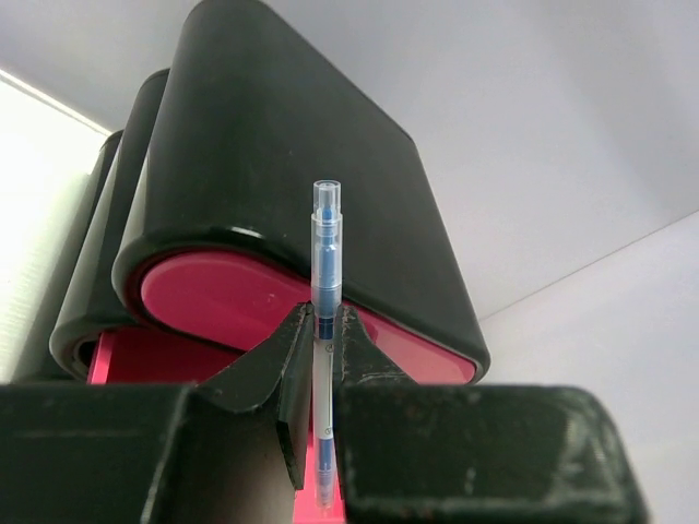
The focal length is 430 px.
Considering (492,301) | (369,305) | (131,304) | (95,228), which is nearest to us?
(131,304)

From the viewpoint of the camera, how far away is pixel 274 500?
77mm

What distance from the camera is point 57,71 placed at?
1.067 ft

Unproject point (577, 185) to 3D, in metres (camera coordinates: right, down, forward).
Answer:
(0.264, -0.091, 0.475)

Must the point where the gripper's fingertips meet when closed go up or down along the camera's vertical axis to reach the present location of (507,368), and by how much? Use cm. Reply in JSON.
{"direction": "down", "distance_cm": 13.4}

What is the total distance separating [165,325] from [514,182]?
0.413 meters

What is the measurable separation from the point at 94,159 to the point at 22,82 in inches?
3.08

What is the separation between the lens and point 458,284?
24.5 centimetres

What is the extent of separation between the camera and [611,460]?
0.099ft

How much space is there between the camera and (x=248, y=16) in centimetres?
22.3

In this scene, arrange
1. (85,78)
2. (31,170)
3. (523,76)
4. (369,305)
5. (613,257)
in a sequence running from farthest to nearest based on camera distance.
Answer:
(613,257), (523,76), (85,78), (31,170), (369,305)

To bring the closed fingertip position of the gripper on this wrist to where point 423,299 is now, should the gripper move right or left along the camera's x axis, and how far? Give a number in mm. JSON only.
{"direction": "right", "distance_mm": 44}

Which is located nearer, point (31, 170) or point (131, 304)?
point (131, 304)

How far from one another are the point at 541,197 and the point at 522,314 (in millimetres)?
225

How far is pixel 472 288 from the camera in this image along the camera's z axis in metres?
0.621

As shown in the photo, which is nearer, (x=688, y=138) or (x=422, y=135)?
(x=422, y=135)

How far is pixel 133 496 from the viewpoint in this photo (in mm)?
33

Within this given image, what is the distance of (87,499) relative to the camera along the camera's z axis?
2.9 cm

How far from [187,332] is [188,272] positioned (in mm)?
36

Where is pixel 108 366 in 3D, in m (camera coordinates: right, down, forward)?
(-0.089, 0.038, 0.162)

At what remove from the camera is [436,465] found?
0.098 ft

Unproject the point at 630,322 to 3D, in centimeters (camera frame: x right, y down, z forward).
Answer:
(36.4, 7.1, 53.4)

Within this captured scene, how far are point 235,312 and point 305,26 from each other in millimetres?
253

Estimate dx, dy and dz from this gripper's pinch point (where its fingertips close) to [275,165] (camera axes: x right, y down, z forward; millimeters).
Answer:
(-20, -56, 16)

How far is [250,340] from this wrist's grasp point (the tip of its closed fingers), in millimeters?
41

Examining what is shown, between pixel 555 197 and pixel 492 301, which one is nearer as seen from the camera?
pixel 555 197

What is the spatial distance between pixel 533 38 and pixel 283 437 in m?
0.372
